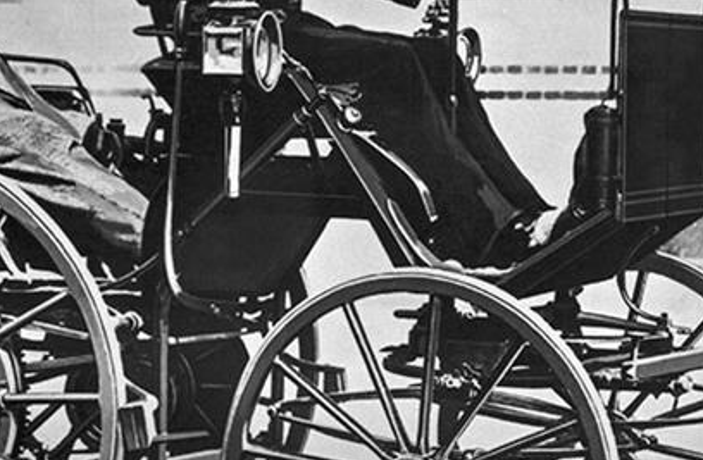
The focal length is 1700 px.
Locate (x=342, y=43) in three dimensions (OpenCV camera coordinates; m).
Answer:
(-0.02, -0.40, 3.66)

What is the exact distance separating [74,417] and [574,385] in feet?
4.30

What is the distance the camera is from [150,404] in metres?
3.53

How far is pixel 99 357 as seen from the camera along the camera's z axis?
342cm

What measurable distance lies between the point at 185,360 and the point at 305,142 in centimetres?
55

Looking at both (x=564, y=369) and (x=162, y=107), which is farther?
(x=162, y=107)

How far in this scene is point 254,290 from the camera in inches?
147

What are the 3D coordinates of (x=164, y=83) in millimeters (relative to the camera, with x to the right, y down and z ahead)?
(-413, -324, 3741)

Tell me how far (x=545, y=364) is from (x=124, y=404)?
851 millimetres

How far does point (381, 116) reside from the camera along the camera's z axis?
3.61m

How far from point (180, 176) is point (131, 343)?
1.29 feet

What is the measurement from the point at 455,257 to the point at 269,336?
452 millimetres

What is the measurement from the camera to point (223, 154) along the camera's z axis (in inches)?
143

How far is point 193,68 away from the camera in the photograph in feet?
12.0

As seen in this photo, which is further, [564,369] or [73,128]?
[73,128]

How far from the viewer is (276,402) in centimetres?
388

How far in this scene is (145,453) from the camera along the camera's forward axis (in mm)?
3520

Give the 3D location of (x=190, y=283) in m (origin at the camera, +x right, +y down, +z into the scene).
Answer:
(-0.35, 0.12, 3.69)

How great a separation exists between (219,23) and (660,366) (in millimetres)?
1140

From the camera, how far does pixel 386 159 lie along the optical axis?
357 cm
